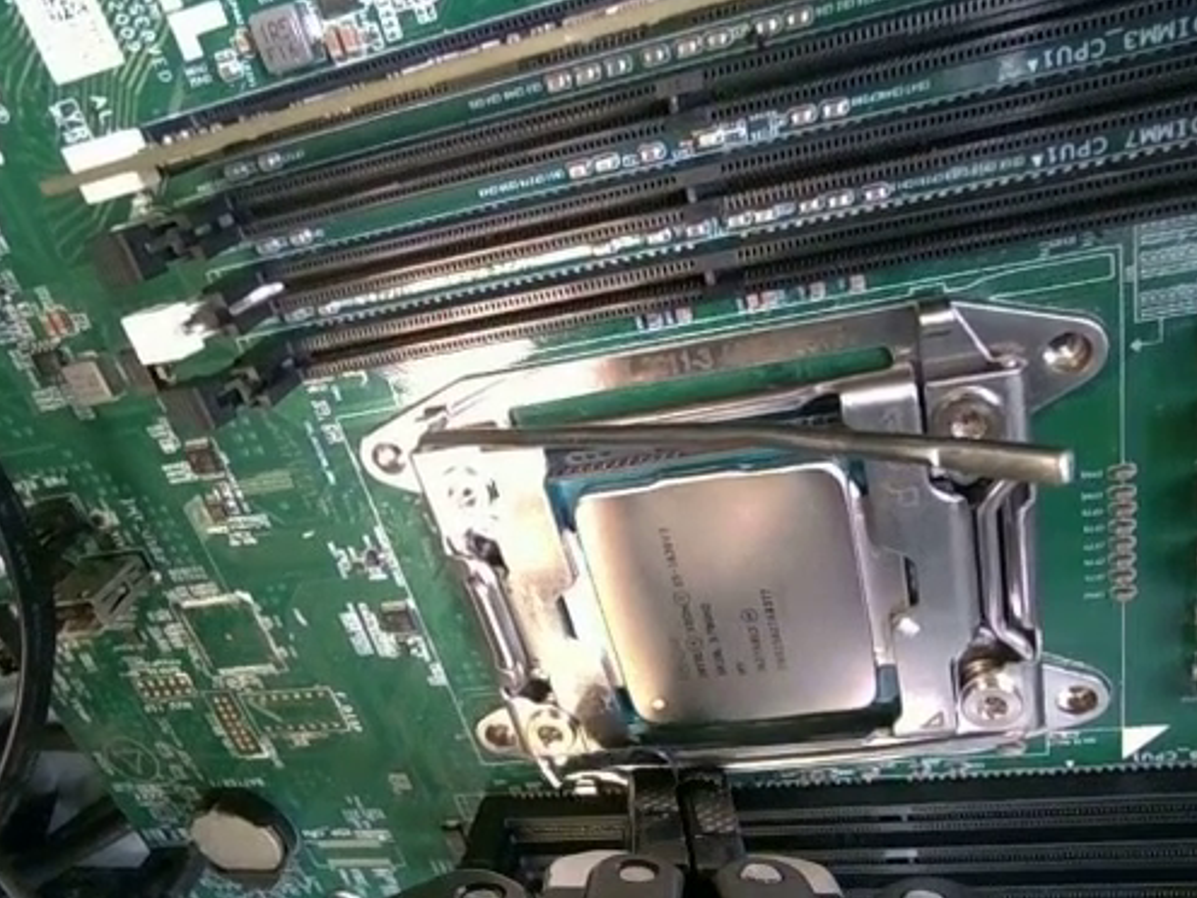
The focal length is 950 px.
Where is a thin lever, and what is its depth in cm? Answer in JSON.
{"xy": [744, 438], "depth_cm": 12.6}
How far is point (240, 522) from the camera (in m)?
0.158
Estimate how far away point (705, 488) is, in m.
0.129
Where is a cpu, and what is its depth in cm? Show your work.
Position in the image: (734, 597)
Edge pixels: (602, 615), (890, 580)
Size in pixels = sqrt((890 - 602)^2 + (615 - 580)^2) = 290 px
True size ≈ 4.2 cm
Depth = focal length * true size / size in pixels = 950 * 4.2 / 290 = 13.8 cm
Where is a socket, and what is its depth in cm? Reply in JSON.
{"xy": [985, 534], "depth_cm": 12.7}
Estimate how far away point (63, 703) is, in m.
0.192
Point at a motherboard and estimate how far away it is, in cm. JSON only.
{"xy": [47, 232], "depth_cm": 13.7}
